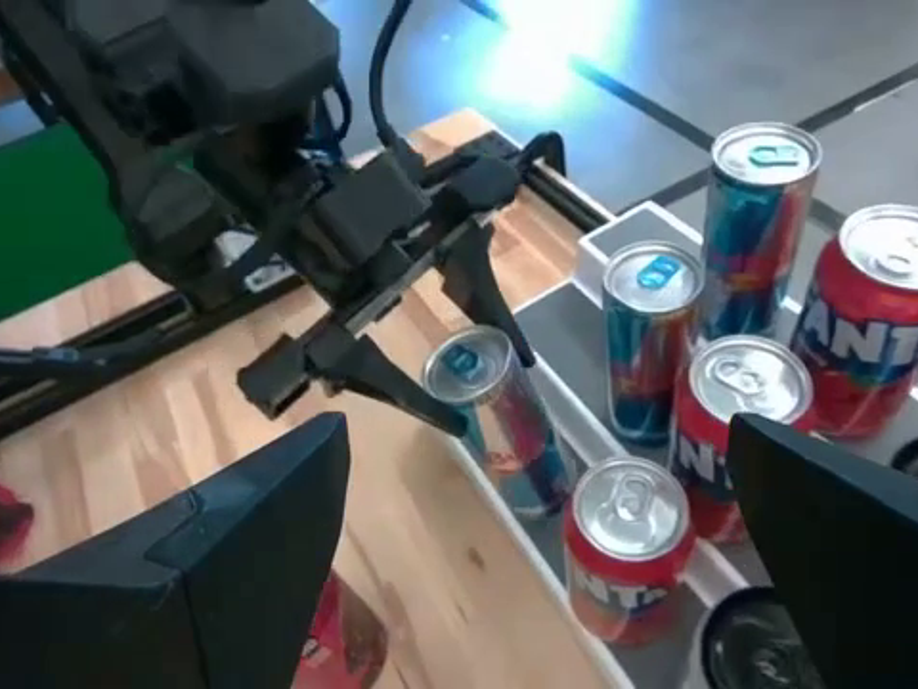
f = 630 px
1. Quick one: is the red Fanta can at (628, 536) under 120mm wide?
Yep.
2. Need depth of the red Fanta can at (628, 536) from the camera. No need to be exact.
About 289mm.
3. what depth is the blue-tabbed can at (475, 379) at
No need to be exact.
About 317mm.
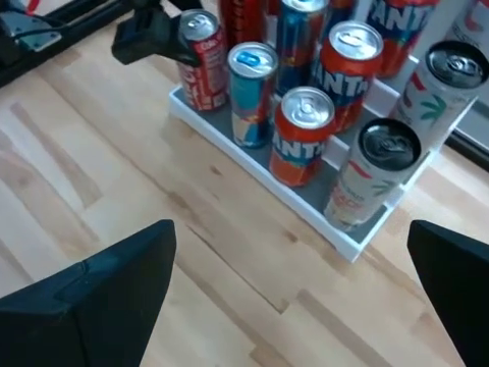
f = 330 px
4. Quick one: is the blue-tabbed can at (252, 56) under 20mm wide?
Nope.
5. Need depth of the blue-tabbed can at (252, 56) from the camera. No need to be exact.
About 351mm.
6. what depth is the red Fanta can at (344, 69) at
No need to be exact.
About 329mm.
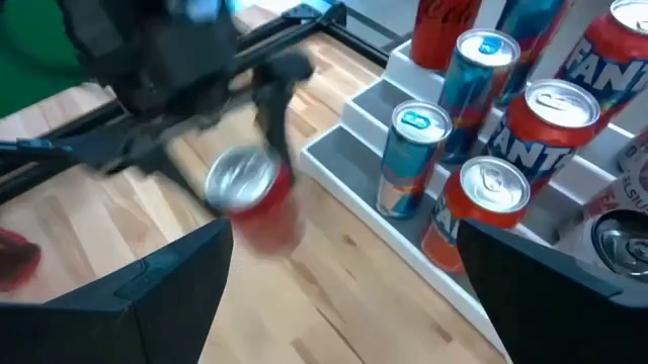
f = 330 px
7. Need depth of the red Fanta can at (603, 66) from the camera. No need to be exact.
About 263mm.
8. what depth is the blue-tabbed can at (421, 122) at
No need to be exact.
About 285mm.
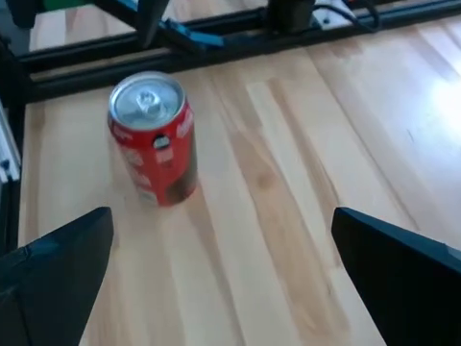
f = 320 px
9. Need depth of the red can from the camera. No need to be exact.
About 220mm.
